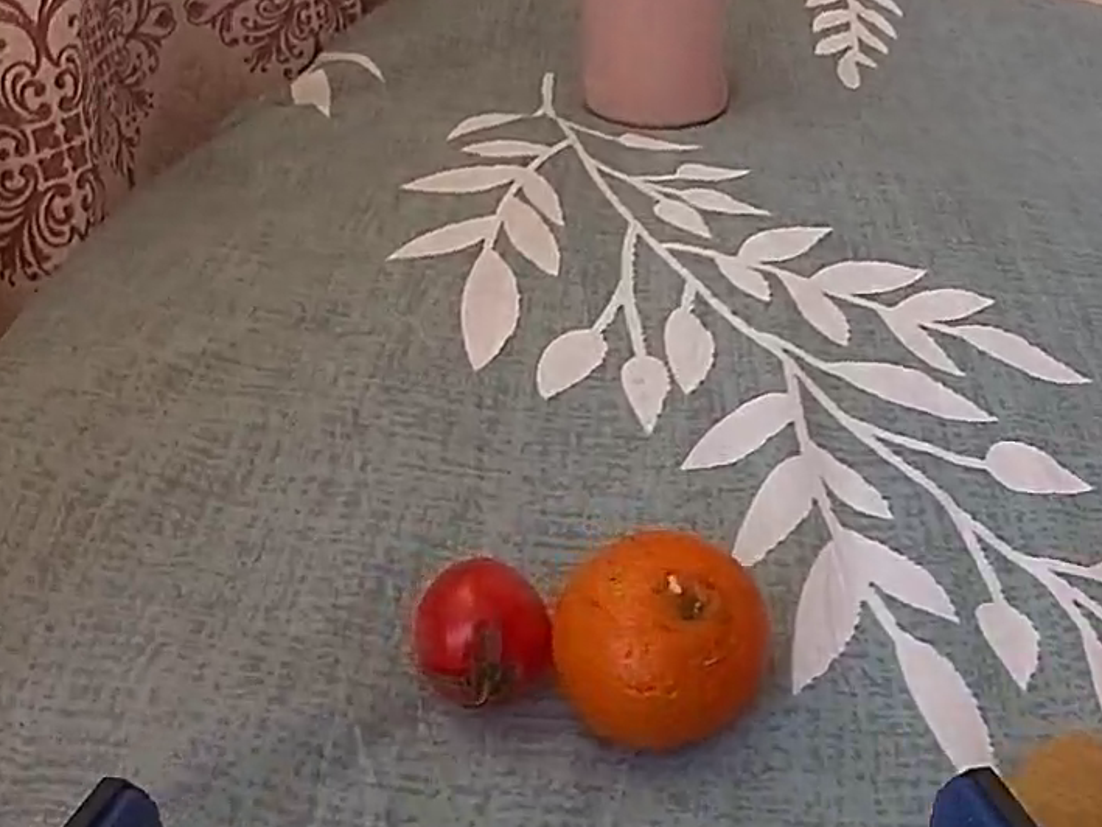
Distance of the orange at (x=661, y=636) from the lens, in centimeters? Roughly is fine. 16 centimeters
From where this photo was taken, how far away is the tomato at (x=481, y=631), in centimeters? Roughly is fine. 16 centimeters
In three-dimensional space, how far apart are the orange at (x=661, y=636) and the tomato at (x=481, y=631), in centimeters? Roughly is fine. 3 centimeters
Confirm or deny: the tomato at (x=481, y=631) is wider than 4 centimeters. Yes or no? No
